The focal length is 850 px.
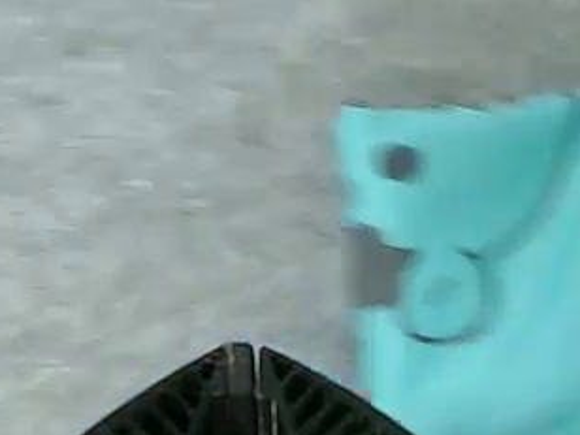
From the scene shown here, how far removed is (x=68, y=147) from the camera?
0.24 metres

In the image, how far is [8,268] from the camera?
0.24 meters

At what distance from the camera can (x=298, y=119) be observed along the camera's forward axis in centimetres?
24.4

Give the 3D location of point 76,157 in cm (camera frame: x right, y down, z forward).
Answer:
(-6.0, -1.7, 24.0)

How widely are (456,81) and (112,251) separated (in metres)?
0.11

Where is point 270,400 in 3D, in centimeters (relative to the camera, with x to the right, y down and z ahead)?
(-0.3, 2.6, 11.9)

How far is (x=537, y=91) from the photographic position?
9.77 inches

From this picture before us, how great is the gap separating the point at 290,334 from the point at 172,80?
79mm

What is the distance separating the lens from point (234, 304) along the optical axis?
23.9 centimetres

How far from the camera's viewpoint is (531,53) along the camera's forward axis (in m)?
0.25

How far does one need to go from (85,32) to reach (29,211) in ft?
0.17

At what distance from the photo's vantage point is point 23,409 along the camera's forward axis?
234mm

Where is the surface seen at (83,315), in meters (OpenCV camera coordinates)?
(-0.057, 0.027, 0.237)

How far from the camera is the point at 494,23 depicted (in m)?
0.25

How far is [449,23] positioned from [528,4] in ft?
0.08

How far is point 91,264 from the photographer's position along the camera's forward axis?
238mm

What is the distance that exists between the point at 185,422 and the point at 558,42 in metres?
0.18
